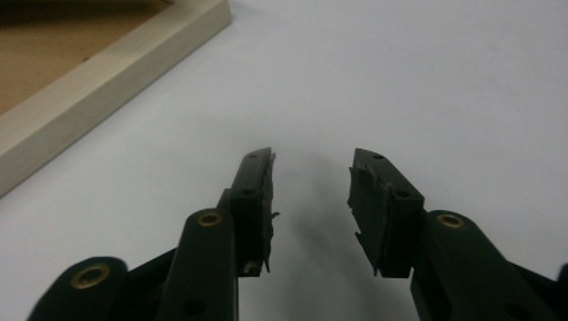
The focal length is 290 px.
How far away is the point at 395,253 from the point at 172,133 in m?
0.129

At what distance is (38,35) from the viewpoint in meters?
0.199

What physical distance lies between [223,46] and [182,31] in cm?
2.7

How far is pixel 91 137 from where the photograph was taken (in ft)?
0.518

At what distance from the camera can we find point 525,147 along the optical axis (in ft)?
0.495

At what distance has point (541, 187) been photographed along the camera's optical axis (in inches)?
5.49

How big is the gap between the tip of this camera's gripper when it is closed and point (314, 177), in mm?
33

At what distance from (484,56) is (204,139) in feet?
0.596

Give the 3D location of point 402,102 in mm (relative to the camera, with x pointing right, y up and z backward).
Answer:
(68, 33, -167)

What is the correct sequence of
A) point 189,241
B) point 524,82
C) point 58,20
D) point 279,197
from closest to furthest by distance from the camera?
point 189,241 < point 279,197 < point 524,82 < point 58,20

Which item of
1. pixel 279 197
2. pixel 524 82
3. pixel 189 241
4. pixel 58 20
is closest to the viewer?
pixel 189 241

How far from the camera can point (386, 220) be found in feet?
0.238

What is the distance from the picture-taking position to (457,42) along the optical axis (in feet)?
0.629

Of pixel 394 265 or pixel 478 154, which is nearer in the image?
pixel 394 265

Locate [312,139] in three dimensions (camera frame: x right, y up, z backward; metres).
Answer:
(0.016, 0.011, -0.155)

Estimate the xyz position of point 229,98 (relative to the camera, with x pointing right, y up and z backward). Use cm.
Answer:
(-3.1, 3.6, -17.0)

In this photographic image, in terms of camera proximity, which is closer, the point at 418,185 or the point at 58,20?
the point at 418,185

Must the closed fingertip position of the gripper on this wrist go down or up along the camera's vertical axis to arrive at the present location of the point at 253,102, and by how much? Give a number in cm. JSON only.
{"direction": "up", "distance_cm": 4.0}

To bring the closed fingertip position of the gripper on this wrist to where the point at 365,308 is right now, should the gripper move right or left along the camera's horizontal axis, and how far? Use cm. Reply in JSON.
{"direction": "right", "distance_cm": 2.4}

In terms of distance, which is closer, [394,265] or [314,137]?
[394,265]

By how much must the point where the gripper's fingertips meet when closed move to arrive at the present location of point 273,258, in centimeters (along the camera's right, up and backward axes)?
(-1.3, -3.6, -1.3)

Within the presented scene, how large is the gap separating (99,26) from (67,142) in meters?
0.099

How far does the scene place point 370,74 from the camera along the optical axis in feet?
0.586

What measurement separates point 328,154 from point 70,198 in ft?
0.424

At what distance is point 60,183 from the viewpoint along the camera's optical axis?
14.4 cm

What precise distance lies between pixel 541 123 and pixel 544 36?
78 millimetres

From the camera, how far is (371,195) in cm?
8.3
